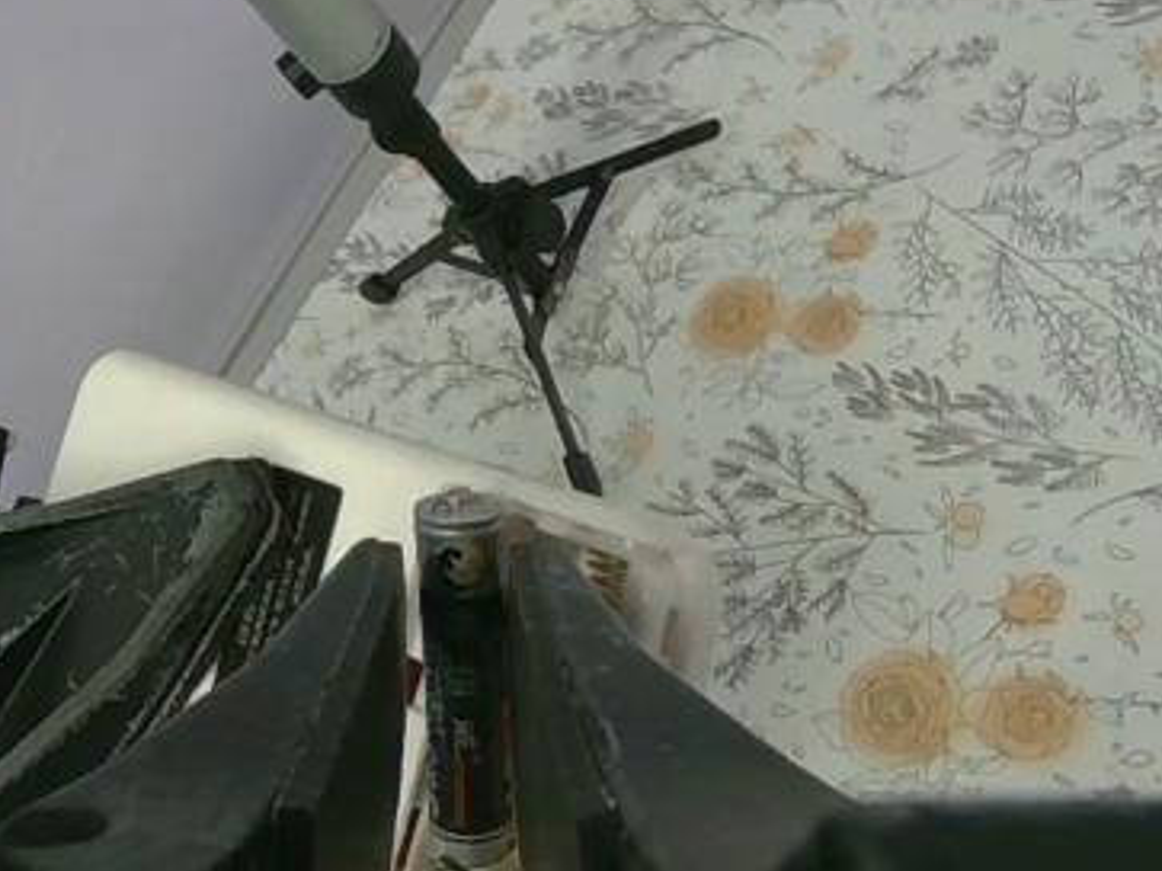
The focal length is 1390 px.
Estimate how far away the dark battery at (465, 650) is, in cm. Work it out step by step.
Real span: about 3.7 cm
Edges: (458, 491), (475, 865)
Span in pixels = sqrt((475 - 458)^2 + (865 - 491)^2) = 374 px
Depth = focal length * real span / span in pixels = 1390 * 3.7 / 374 = 13.8 cm
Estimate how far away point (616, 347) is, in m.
0.598
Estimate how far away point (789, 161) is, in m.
0.600
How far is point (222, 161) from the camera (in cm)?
79.0
